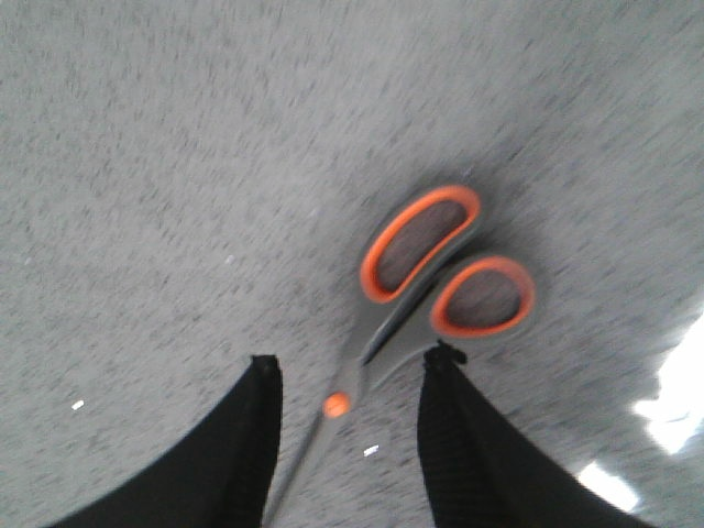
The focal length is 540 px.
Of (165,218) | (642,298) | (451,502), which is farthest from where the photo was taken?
(165,218)

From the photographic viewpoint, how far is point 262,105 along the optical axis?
294 millimetres

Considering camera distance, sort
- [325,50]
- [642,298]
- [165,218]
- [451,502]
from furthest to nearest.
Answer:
[165,218] > [325,50] > [642,298] > [451,502]

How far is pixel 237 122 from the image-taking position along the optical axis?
298 mm

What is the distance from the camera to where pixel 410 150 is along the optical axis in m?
0.262

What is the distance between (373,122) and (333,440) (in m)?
0.156

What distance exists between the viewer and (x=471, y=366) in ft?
0.794

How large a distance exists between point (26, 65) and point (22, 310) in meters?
0.160

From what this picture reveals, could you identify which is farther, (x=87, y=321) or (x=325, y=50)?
(x=87, y=321)

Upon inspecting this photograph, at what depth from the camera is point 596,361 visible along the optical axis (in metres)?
0.225

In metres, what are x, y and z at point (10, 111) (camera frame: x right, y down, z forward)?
(-0.224, -0.086, 0.359)

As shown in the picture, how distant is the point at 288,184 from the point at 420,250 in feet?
0.259

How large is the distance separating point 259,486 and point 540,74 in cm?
21.7

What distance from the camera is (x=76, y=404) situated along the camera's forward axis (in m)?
0.315

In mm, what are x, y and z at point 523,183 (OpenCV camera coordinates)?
(76, -26, 242)

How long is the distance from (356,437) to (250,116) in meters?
0.175

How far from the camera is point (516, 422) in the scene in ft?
0.764

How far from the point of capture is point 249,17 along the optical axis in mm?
304

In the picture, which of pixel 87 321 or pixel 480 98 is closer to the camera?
pixel 480 98

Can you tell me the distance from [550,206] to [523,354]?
0.065 meters

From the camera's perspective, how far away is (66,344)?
32.2cm

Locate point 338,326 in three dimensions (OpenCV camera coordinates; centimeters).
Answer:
(-0.7, 4.1, 26.5)
